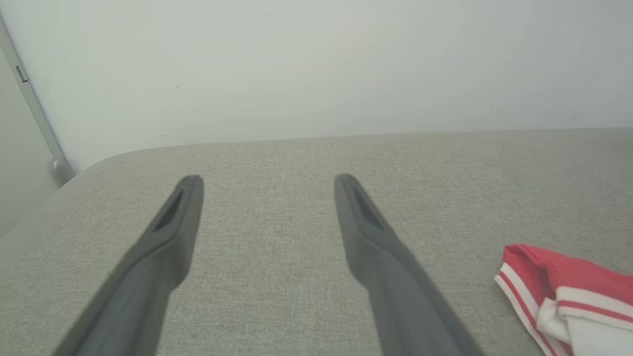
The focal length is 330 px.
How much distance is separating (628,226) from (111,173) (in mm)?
576

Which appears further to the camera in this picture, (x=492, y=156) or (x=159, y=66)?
(x=159, y=66)

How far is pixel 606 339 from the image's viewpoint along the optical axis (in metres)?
0.197

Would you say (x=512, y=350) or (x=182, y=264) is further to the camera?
(x=512, y=350)

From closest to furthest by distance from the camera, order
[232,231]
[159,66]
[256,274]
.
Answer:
[256,274]
[232,231]
[159,66]

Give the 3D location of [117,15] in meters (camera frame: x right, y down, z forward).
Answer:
(-0.388, -0.318, 0.593)

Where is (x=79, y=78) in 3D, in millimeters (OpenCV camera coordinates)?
(-518, -217, 664)

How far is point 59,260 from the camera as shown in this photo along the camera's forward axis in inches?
11.57

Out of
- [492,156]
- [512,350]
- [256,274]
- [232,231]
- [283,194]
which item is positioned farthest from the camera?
[492,156]

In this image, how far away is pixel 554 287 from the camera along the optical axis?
0.216 metres

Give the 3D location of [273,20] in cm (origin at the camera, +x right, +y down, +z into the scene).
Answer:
(-7.8, -29.3, 59.5)

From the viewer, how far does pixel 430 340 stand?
0.062 m

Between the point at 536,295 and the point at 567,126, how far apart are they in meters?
0.612

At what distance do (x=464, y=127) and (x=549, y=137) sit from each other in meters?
0.251

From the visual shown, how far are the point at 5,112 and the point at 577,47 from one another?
3.680 ft

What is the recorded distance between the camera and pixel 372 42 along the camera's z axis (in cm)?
61.4

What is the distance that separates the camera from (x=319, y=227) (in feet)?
1.022

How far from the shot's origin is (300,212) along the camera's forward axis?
13.09 inches

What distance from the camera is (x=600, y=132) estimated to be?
458mm

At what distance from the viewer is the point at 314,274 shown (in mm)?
267

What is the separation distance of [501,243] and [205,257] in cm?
24.5

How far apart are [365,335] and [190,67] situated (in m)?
0.608

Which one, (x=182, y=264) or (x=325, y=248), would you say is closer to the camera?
(x=182, y=264)
